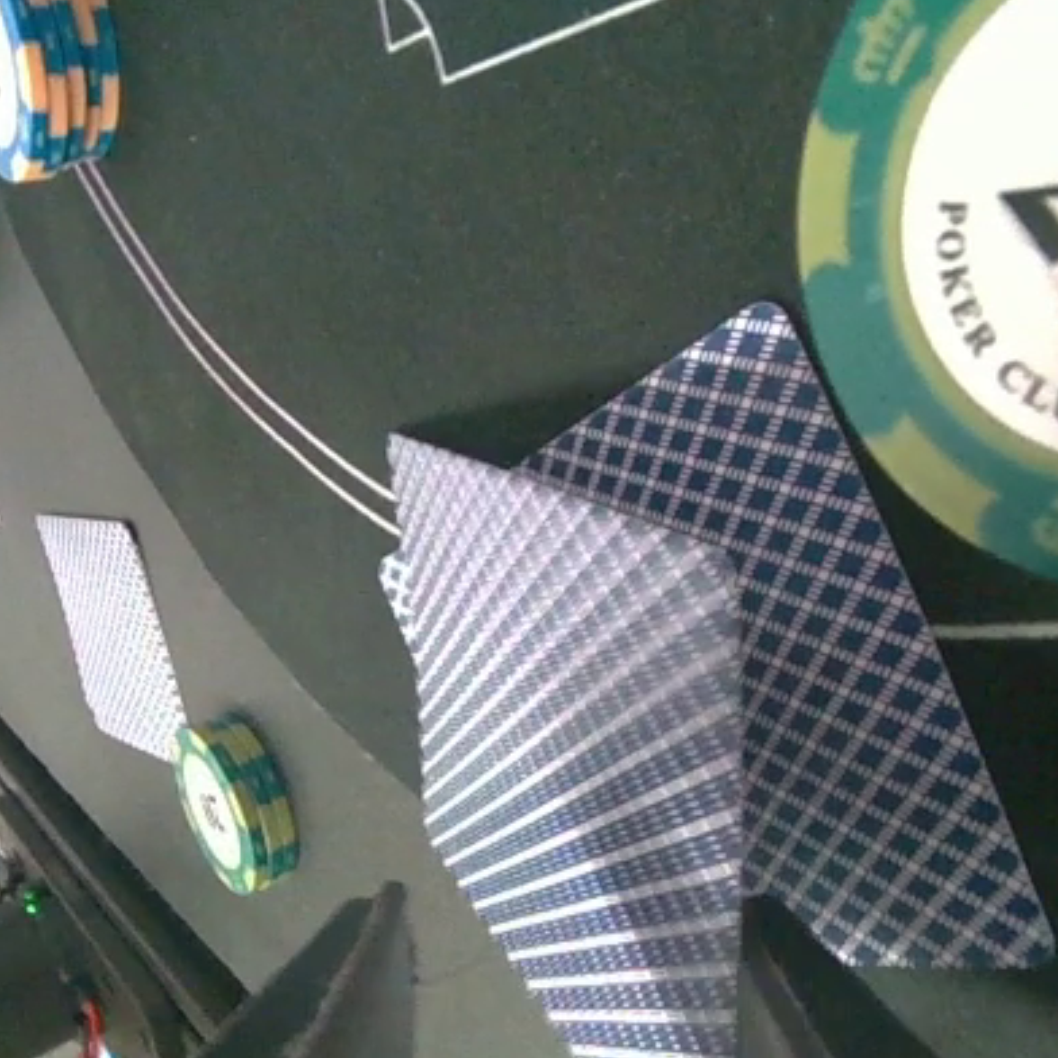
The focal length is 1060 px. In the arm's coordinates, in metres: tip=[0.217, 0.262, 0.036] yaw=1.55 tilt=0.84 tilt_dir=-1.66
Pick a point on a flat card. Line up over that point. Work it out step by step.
Flat card: pixel (867, 662)
Where the gripper would land: (639, 900)
Error right in the picture ≈ 0.010 m
Error up in the picture ≈ 0.024 m
Picture right, in the arm's axes = (cos(yaw), sin(yaw)) = (cos(1.55), sin(1.55)) = (0.021, 1.000)
Picture up, in the arm's axes = (-sin(yaw), cos(yaw)) = (-1.000, 0.021)
Move = error right × picture right + error up × picture up = 0.010 × (0.021, 1.000) + 0.024 × (-1.000, 0.021) = (-0.024, 0.011) m
Target = tip + move = (0.217, 0.262) + (-0.024, 0.011) = (0.193, 0.273) m
Distance to move = √((-0.024)² + 0.011²) = 0.026 m
Lined up before moving (within 0.02 m)? 0.026 ≥ 0.02, so no
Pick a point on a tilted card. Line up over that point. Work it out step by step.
Tilted card: pixel (597, 740)
Where the gripper would land: (639, 900)
Error right in the picture ≈ -0.009 m
Error up in the picture ≈ 0.012 m
Picture right, in the arm's axes = (cos(yaw), sin(yaw)) = (cos(1.55), sin(1.55)) = (0.021, 1.000)
Picture up, in the arm's axes = (-sin(yaw), cos(yaw)) = (-1.000, 0.021)
Move = error right × picture right + error up × picture up = -0.009 × (0.021, 1.000) + 0.012 × (-1.000, 0.021) = (-0.012, -0.009) m
Target = tip + move = (0.217, 0.262) + (-0.012, -0.009) = (0.205, 0.253) m
Distance to move = √((-0.012)² + (-0.009)²) = 0.015 m
Lined up before moving (within 0.02 m)? 0.015 < 0.02, so yes
